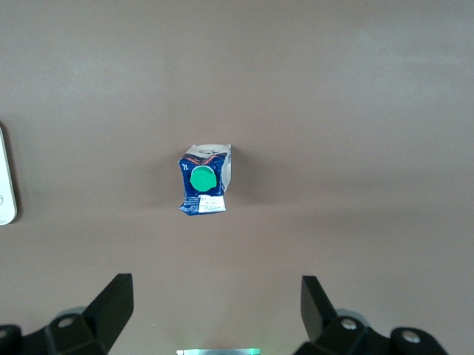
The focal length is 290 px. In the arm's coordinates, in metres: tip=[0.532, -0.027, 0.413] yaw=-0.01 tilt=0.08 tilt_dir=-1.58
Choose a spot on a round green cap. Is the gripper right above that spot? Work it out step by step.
Round green cap: at (203, 177)
Spot straight below the gripper: (230, 175)
Gap right in the image ≈ -0.032 m
Gap up in the image ≈ 0.021 m
Image right, in the arm's axes = (cos(yaw), sin(yaw)) = (cos(-0.01), sin(-0.01)) = (1.000, -0.010)
Image up, in the arm's axes = (-sin(yaw), cos(yaw)) = (0.010, 1.000)
Move = gap right · image right + gap up · image up = -0.032 · (1.000, -0.010) + 0.021 · (0.010, 1.000) = (-0.032, 0.021) m
Goal = tip + move = (0.532, -0.027) + (-0.032, 0.021) = (0.500, -0.006) m
Distance to move = √((-0.032)² + 0.021²) = 0.038 m
Lined up (within 0.02 m)? 0.038 ≥ 0.02, so no
